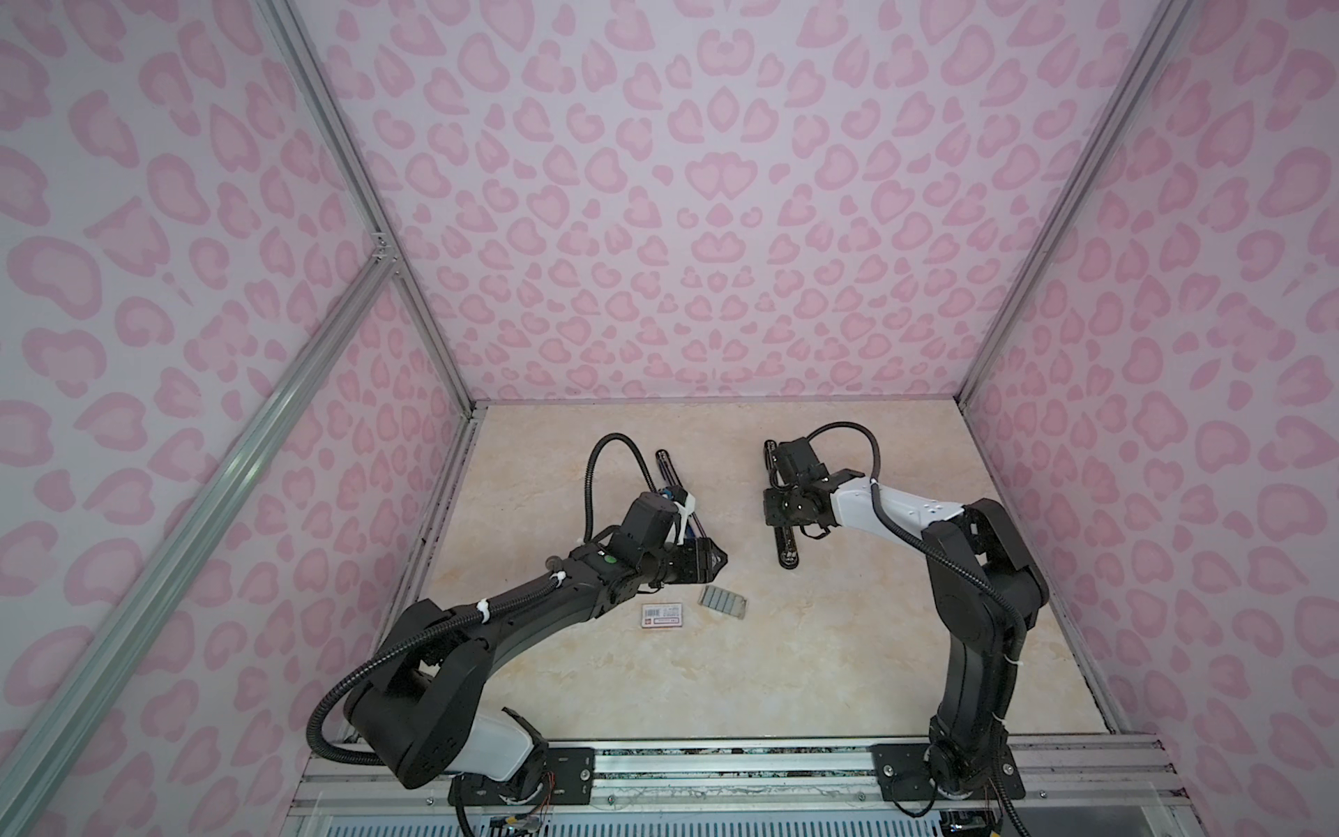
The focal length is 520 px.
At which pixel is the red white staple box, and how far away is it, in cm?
(653, 615), 88.8 cm
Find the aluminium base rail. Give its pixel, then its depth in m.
(611, 787), 0.744 m
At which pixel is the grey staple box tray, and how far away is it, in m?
(723, 600), 0.918 m
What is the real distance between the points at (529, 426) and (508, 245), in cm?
39.4
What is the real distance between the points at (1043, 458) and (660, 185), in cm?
89.1
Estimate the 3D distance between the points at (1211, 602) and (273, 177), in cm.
140.3
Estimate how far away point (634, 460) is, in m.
0.78
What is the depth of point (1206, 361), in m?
0.70
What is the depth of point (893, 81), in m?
0.79
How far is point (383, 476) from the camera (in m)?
0.96
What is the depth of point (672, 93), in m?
0.79
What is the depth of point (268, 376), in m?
0.70
